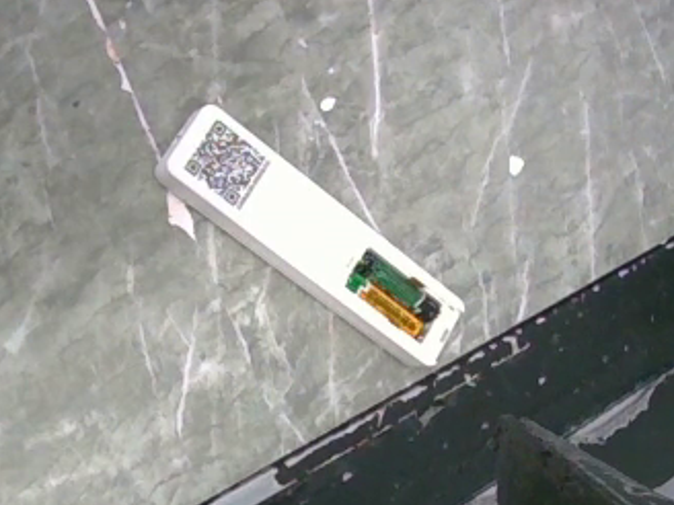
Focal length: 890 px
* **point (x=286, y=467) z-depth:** 15.0 inches
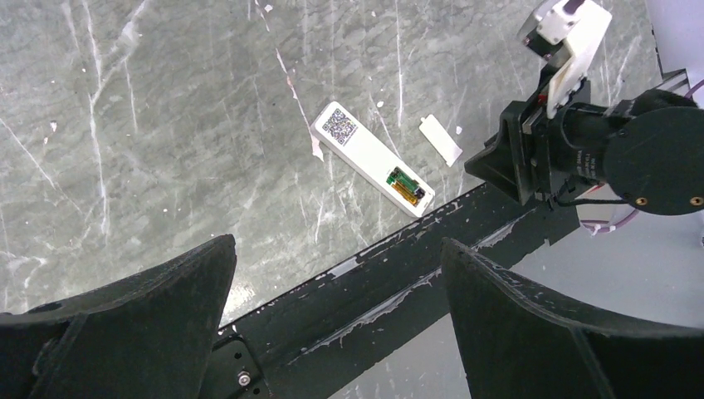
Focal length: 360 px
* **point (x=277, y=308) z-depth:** 13.6 inches
